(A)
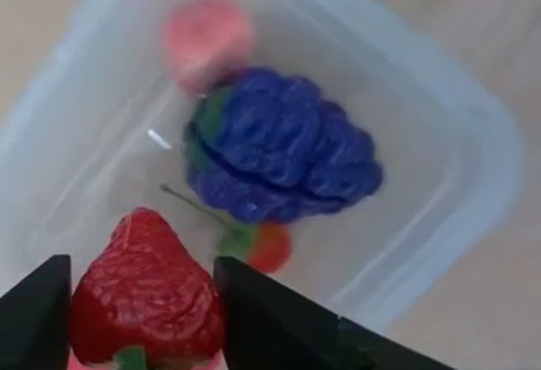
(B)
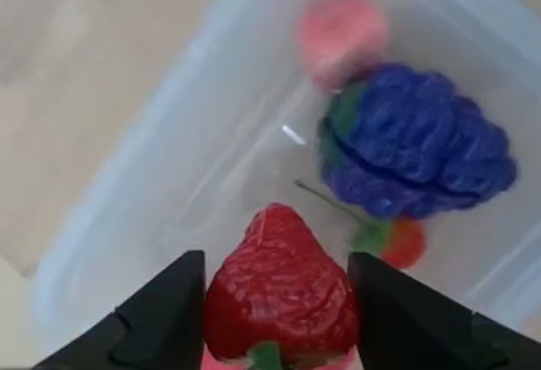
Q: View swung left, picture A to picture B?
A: yes
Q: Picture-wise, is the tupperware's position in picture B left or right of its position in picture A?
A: right
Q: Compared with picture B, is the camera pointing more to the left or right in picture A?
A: right
